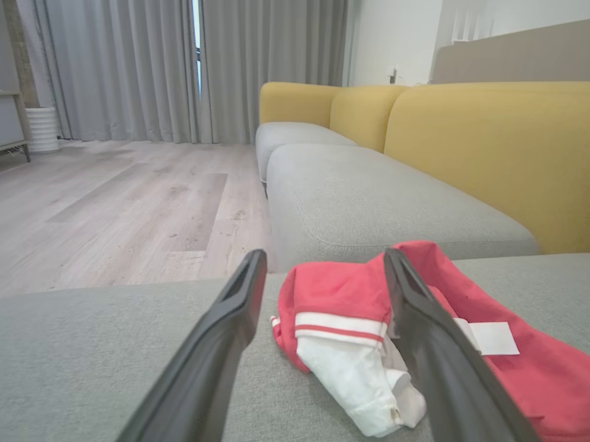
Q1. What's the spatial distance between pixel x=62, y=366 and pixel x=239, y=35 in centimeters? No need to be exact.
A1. 347cm

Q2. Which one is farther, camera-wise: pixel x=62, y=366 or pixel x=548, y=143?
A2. pixel x=548, y=143

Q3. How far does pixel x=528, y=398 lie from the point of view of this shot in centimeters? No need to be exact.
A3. 18cm

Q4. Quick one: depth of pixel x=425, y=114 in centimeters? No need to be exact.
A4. 120cm

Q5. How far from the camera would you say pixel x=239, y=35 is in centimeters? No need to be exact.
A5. 309cm

